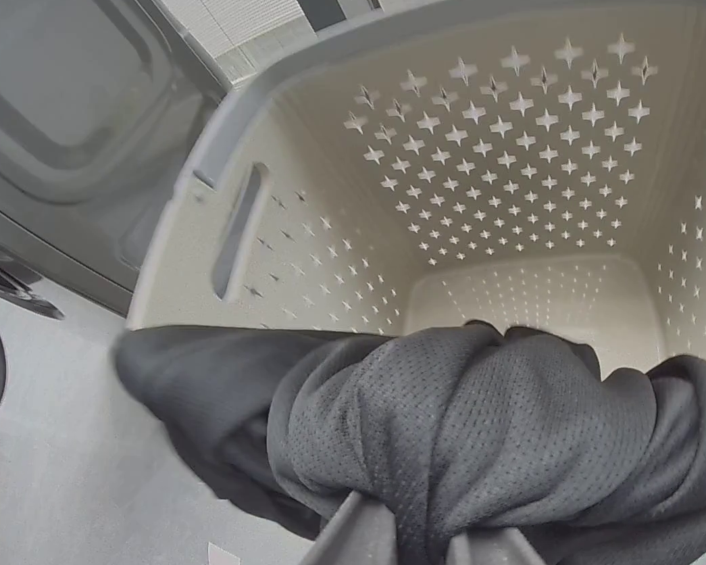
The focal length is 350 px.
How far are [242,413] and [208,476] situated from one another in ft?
0.174

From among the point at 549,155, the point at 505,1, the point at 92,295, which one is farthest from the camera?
the point at 92,295

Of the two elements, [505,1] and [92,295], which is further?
[92,295]

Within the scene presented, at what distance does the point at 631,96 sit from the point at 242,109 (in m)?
0.302

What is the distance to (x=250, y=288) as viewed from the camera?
0.253 m

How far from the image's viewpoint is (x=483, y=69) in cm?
22.5

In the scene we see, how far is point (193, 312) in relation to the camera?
205 mm

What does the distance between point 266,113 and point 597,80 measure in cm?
25.9

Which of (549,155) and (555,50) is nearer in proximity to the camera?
(555,50)

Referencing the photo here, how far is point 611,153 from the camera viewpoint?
252 mm

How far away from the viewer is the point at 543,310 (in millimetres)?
408

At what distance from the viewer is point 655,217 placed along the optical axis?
0.281m

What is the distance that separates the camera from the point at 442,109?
264 millimetres

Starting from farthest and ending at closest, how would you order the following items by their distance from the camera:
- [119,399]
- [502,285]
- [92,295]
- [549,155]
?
[119,399], [502,285], [92,295], [549,155]

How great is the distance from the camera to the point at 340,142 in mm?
302

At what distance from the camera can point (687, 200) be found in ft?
0.727

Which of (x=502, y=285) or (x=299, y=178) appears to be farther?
(x=502, y=285)

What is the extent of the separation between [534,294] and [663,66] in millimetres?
308

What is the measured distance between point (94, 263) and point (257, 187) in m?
0.242

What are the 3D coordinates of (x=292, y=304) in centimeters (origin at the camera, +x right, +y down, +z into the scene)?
(-5.0, 1.8, 29.1)

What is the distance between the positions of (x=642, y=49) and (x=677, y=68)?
0.100ft

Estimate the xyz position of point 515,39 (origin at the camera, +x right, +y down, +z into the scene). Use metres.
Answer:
(0.109, -0.173, 0.198)

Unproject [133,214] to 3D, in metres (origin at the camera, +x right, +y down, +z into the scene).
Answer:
(-0.271, -0.081, 0.400)
